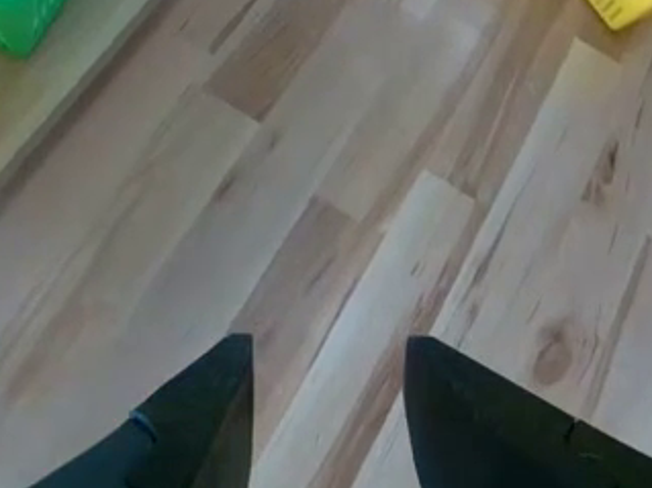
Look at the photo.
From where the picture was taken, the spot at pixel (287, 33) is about 15.1in away.
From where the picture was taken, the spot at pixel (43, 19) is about 10.8in away.
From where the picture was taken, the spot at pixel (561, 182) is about 15.7in away.
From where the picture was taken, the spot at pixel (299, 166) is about 14.2in away.
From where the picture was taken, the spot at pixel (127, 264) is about 12.6in away.
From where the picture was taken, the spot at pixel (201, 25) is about 14.7in away.
